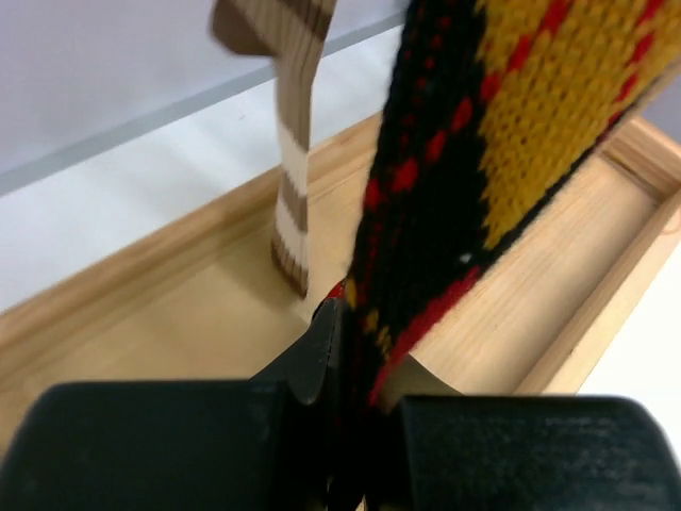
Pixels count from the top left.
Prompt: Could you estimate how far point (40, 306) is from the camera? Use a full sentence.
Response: The distance between the lens and point (40, 306) is 21.2 cm.

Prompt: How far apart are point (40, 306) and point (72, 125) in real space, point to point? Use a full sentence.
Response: The distance separating point (40, 306) and point (72, 125) is roughly 17.7 cm.

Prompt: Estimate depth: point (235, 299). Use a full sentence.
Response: From the viewpoint of this photo, point (235, 299) is 28.2 cm away.

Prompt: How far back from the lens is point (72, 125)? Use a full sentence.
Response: From where the picture was taken, point (72, 125) is about 32.0 cm away.

